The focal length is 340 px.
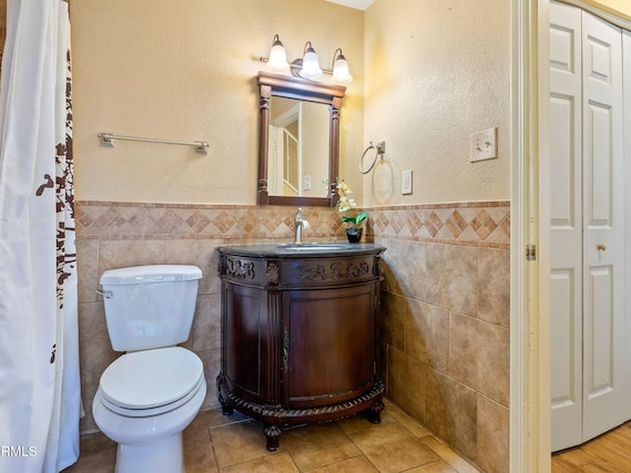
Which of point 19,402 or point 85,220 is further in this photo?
point 85,220

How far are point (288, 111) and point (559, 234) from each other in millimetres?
1566

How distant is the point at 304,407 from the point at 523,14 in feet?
5.97

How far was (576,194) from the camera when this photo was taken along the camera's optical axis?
1.55m

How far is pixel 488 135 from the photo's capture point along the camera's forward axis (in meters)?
1.40

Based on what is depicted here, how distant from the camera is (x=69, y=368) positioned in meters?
1.45

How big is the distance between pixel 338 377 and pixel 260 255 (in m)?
0.69

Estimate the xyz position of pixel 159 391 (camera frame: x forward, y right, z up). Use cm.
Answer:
(120, -56, -56)

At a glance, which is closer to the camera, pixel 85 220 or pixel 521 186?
pixel 521 186

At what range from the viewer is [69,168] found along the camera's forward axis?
56.3 inches

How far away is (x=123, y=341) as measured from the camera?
4.93 feet

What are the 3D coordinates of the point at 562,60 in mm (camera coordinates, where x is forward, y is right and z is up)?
(1524, 1107, 790)

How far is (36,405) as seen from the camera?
1135mm

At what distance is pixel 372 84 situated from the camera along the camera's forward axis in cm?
218

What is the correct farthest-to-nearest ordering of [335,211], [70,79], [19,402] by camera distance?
[335,211] > [70,79] > [19,402]

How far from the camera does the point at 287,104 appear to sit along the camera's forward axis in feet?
6.79

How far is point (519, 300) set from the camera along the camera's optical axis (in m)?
1.27

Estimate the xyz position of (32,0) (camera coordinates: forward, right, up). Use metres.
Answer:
(1.13, -0.96, 0.80)

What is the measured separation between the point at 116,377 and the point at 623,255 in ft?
7.87

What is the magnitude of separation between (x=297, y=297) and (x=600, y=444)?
159cm

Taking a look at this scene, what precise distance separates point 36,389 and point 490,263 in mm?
1741

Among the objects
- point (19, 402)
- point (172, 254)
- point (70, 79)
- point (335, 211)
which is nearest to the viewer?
point (19, 402)

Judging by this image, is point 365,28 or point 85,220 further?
point 365,28
